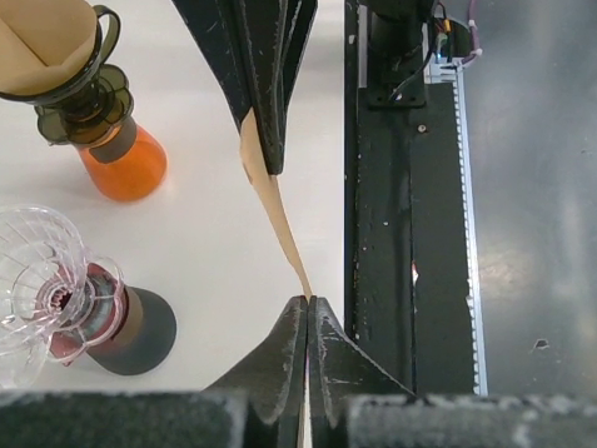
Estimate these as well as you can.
distance from camera to pixel (x=264, y=21)? (in centimetres) Number only.
Answer:
16.6
Guess how far pixel (x=332, y=376) is from the lens. (in centimetres) Number only.
Answer:
8.5
Compare pixel (x=297, y=94) with pixel (x=312, y=1): which one is closer to the camera?
Answer:
pixel (x=312, y=1)
From the camera's viewpoint, is pixel (x=65, y=232) closer in than pixel (x=444, y=325)?
Answer:
yep
how far away is pixel (x=173, y=352) from the camera in this shot
(in centimetres) Number only.
Answer:
50.7
dist pixel (x=173, y=352) to pixel (x=332, y=376)? (in centimetres) Number only.
Answer:
45.5
